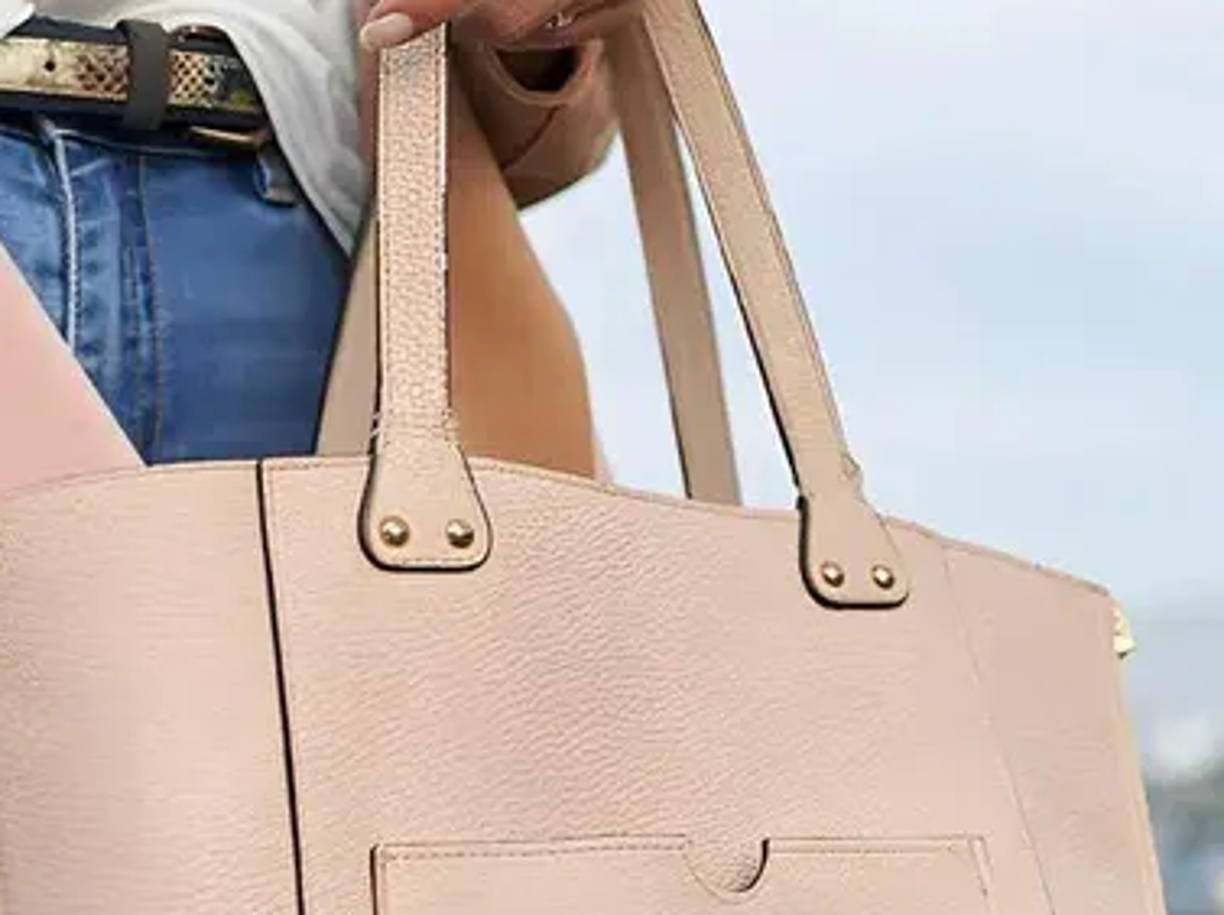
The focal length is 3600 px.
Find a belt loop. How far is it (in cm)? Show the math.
Pixel: (147, 73)
Endpoints: (141, 17), (147, 131)
Size in the image = sqrt((147 - 141)^2 + (131 - 17)^2) = 114 px
True size: about 3.8 cm
Depth = focal length * true size / size in the image = 3600 * 3.8 / 114 = 120.0 cm
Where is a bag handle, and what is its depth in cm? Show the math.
Pixel: (758, 267)
Endpoints: (374, 183), (900, 566)
Size in the image = sqrt((900 - 374)^2 + (566 - 183)^2) = 651 px
True size: about 21.1 cm
Depth = focal length * true size / size in the image = 3600 * 21.1 / 651 = 116.7 cm
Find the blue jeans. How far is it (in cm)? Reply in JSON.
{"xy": [183, 384], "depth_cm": 122.6}
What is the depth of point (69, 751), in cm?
102.9
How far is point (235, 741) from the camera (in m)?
1.033
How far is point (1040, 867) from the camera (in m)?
1.188
